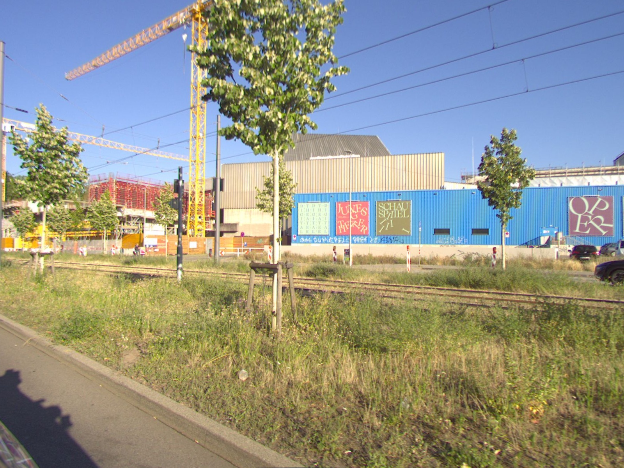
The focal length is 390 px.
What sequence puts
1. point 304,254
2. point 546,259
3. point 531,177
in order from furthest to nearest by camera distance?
point 304,254 → point 546,259 → point 531,177

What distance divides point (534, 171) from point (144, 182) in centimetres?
6550

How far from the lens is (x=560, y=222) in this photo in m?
45.4

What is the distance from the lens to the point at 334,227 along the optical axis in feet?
170

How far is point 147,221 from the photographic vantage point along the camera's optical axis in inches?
2710

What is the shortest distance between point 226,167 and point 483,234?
50167 millimetres

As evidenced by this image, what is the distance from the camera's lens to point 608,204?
4420 centimetres

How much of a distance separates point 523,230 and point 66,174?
47.0 meters

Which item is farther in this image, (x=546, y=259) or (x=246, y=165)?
(x=246, y=165)

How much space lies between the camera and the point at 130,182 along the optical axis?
2582 inches

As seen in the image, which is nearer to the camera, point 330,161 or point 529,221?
point 529,221

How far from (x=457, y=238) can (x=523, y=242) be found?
23.7ft

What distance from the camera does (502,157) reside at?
49.6 ft

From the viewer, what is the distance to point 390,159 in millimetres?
69741

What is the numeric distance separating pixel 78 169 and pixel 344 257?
2401cm

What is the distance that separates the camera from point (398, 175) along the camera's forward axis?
69367mm

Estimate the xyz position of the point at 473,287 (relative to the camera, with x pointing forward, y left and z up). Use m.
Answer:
(13.13, -5.37, -1.74)

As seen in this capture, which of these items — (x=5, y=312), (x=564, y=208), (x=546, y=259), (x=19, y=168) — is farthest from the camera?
(x=564, y=208)

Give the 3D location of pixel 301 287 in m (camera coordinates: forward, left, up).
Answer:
(13.34, 0.37, -1.79)

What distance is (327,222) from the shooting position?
52071 millimetres

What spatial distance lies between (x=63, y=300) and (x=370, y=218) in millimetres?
43793

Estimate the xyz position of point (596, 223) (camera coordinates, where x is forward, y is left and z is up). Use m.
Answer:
(44.45, -31.86, 1.11)

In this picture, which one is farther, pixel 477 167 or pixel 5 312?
pixel 477 167
